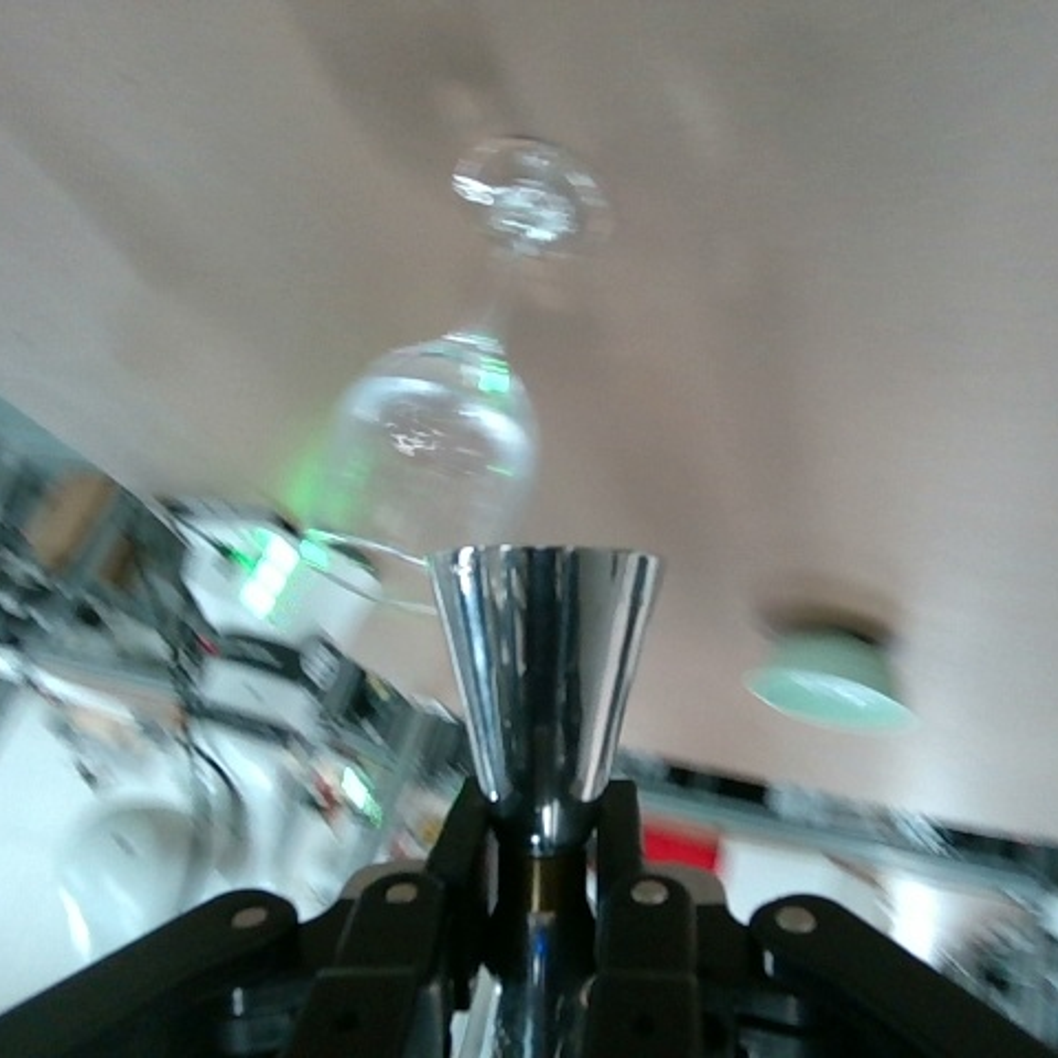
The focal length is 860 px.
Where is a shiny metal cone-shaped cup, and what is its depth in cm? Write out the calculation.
Pixel: (545, 622)
Edge pixels: (543, 547), (543, 854)
Span in pixels = 854 − 547 = 307 px
Actual span ≈ 4.8 cm
Depth = focal length × actual span / span in pixels = 860 × 4.8 / 307 = 13.4 cm
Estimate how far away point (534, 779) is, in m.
0.132
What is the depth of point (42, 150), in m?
0.450
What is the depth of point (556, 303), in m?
0.456
